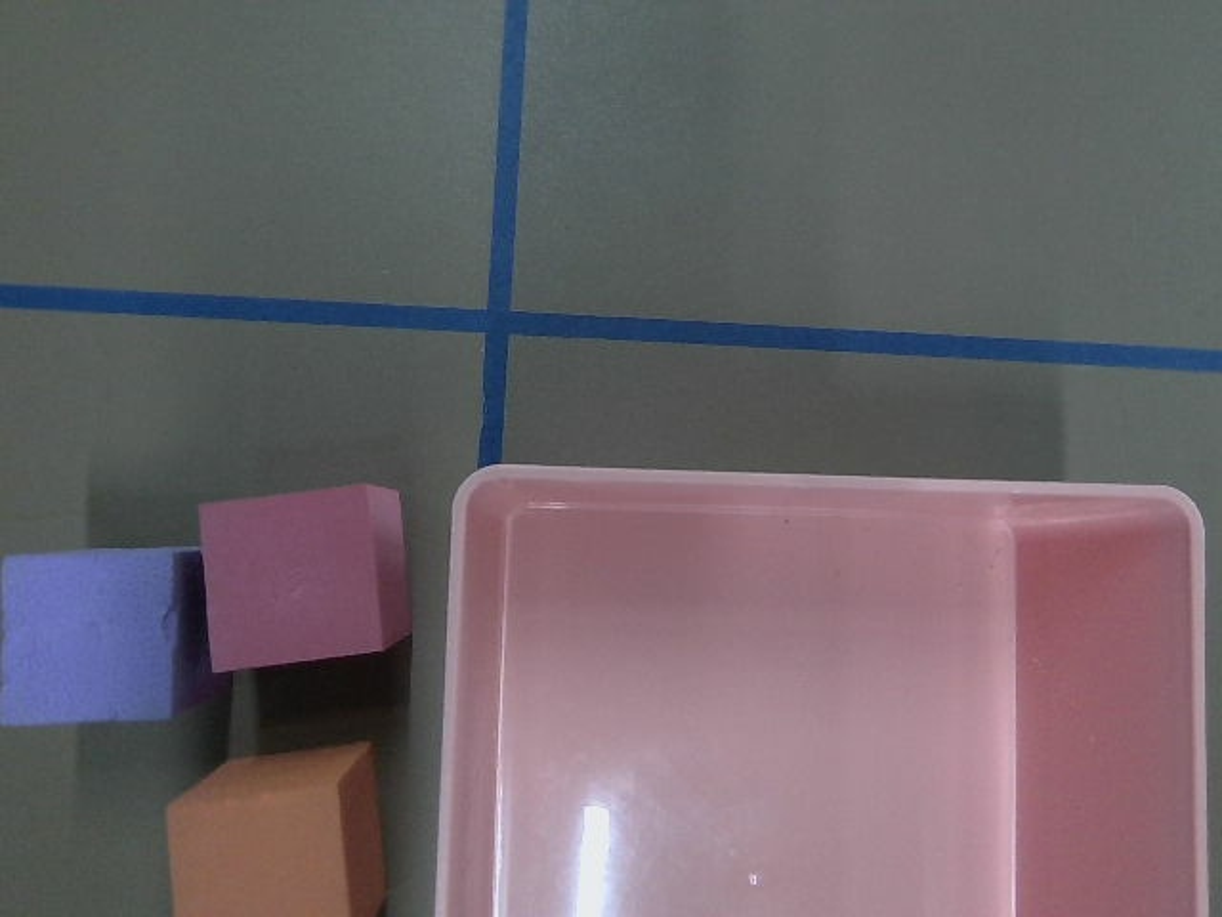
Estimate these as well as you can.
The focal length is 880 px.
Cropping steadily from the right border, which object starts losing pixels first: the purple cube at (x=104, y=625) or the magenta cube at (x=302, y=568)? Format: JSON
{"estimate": "the magenta cube"}
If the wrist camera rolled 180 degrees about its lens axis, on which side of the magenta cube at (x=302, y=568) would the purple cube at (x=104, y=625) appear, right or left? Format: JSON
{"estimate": "right"}
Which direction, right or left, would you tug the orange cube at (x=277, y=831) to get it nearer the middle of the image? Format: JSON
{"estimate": "right"}
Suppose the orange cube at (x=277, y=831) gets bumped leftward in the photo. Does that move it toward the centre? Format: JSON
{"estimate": "no"}
